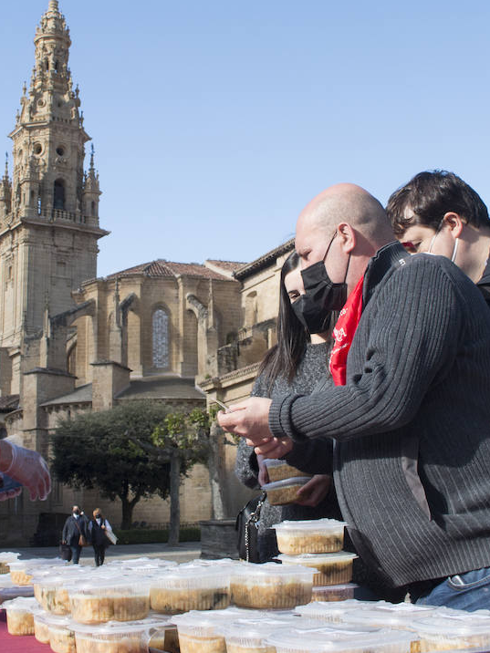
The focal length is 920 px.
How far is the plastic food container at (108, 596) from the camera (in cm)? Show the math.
Edge pixels: (70, 602), (149, 595)
Actual size ≈ 16.7 cm
Apparent size = √((149 - 70)² + (602 - 595)²) = 79 px
Depth = focal length · actual size / apparent size = 920 · 16.7 / 79 = 194.5 cm
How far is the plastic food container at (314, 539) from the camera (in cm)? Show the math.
Edge pixels: (276, 538), (343, 534)
Actual size ≈ 18.0 cm
Apparent size = √((343 - 276)² + (538 - 534)²) = 67 px
Depth = focal length · actual size / apparent size = 920 · 18.0 / 67 = 247.2 cm
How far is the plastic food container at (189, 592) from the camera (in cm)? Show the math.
Edge pixels: (149, 592), (228, 583)
Actual size ≈ 18.1 cm
Apparent size = √((228 - 149)² + (592 - 583)²) = 80 px
Depth = focal length · actual size / apparent size = 920 · 18.1 / 80 = 208.2 cm
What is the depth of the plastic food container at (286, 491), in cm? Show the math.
Edge pixels: (262, 489), (311, 478)
Actual size ≈ 16.4 cm
Apparent size = √((311 - 262)² + (489 - 478)²) = 50 px
Depth = focal length · actual size / apparent size = 920 · 16.4 / 50 = 301.8 cm
